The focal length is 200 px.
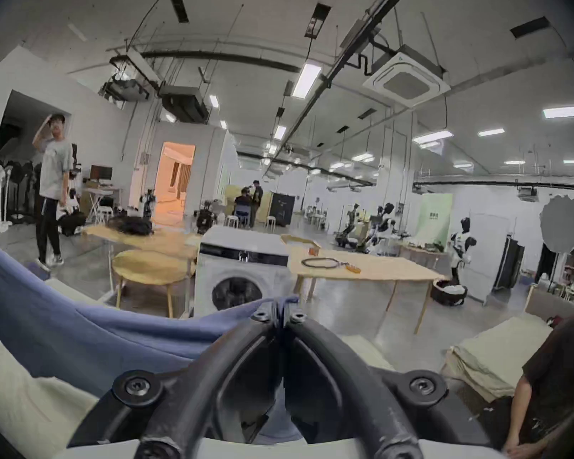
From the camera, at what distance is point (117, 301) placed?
1.25m

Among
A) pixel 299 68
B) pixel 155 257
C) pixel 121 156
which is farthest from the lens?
pixel 121 156

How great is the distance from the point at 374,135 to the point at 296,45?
4.77 metres

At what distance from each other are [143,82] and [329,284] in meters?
6.81

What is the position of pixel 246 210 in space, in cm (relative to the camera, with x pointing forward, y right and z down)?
(564.3, -114.1, -52.6)

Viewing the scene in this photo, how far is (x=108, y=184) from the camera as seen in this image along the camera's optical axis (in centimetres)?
379.5

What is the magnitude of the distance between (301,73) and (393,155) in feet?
14.73

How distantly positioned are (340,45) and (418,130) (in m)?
4.56

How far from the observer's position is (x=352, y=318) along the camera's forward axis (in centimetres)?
223.2

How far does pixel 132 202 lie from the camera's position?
472.2 centimetres

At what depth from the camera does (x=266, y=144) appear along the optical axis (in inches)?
321.46

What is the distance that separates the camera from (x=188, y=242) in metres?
1.42

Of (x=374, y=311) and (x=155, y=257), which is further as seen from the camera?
(x=374, y=311)

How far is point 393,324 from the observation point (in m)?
2.12

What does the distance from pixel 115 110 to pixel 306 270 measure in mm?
6401

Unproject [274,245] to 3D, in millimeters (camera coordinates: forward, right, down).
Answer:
(1458, -92, 118)

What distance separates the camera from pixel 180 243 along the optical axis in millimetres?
1348

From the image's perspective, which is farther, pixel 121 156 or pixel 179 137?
pixel 179 137

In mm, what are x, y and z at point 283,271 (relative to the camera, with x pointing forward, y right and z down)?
(1299, -22, 272)

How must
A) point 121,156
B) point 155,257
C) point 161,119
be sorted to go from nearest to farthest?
1. point 155,257
2. point 121,156
3. point 161,119

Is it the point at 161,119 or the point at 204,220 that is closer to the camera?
the point at 204,220

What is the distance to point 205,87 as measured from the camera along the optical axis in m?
6.08

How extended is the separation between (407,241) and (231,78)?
746.8 centimetres
